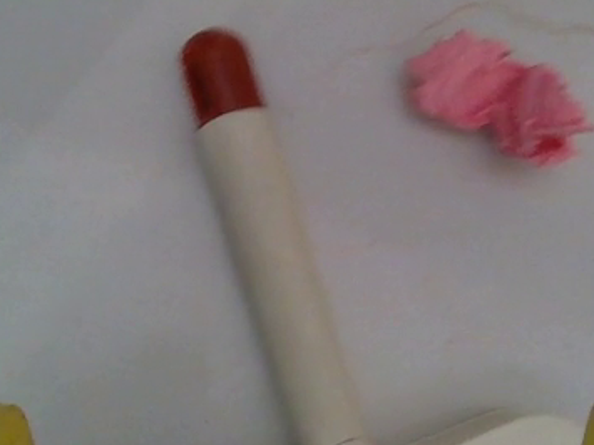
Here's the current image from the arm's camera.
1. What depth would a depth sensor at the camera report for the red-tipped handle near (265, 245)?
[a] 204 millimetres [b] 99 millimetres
[a] 204 millimetres
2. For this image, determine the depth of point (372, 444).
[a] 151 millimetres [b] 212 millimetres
[b] 212 millimetres
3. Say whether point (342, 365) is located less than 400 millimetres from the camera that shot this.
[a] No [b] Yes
[b] Yes
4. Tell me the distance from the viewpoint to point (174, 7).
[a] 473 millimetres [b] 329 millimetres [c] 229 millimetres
[c] 229 millimetres
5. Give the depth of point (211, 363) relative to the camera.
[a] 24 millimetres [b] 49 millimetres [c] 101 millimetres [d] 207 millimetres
[d] 207 millimetres
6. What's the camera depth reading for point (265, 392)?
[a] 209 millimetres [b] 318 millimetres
[a] 209 millimetres
